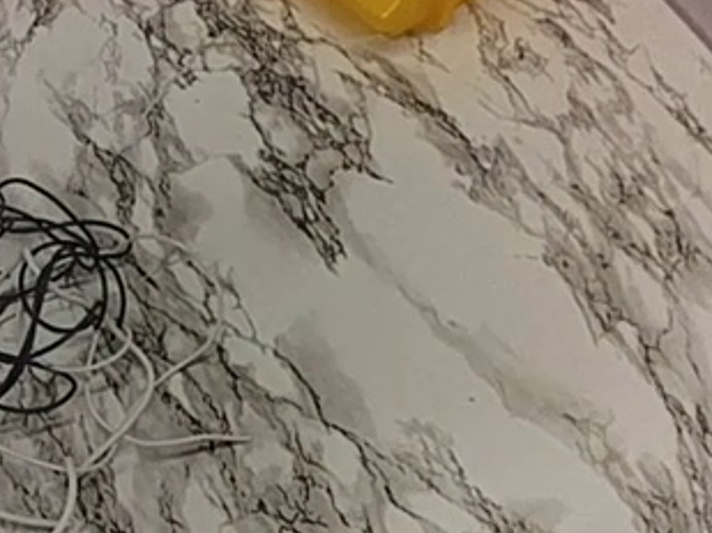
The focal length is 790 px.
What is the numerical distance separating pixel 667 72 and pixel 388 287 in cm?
25.8

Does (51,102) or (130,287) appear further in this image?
(51,102)

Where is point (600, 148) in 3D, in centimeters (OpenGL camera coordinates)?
(13.1, 6.3, -41.0)

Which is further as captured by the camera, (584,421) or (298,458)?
(584,421)

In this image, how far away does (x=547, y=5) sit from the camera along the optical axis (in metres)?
0.475

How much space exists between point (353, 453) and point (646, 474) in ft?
0.410

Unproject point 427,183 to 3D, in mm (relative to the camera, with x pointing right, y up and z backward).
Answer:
(33, 39, -370)

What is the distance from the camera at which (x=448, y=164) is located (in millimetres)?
380

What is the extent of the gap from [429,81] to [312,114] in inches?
2.79

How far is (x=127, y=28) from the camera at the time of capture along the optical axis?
39.2cm

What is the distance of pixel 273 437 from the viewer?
0.942 ft

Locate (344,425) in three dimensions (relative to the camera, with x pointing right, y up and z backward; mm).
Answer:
(-4, -60, -296)

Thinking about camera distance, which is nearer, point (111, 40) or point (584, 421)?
point (584, 421)

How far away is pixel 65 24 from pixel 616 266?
0.996 ft

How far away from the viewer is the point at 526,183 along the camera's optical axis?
38.4 centimetres

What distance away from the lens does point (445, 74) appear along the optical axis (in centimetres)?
41.6

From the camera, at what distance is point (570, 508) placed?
11.63 inches

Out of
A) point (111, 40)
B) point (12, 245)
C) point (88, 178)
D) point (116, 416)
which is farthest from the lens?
point (111, 40)

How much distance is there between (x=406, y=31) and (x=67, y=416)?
0.276 metres

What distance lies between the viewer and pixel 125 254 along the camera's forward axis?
12.49 inches

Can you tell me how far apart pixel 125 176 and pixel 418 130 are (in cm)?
14.3

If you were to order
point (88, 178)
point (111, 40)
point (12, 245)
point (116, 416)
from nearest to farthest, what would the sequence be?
1. point (116, 416)
2. point (12, 245)
3. point (88, 178)
4. point (111, 40)

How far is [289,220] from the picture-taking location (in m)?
0.343
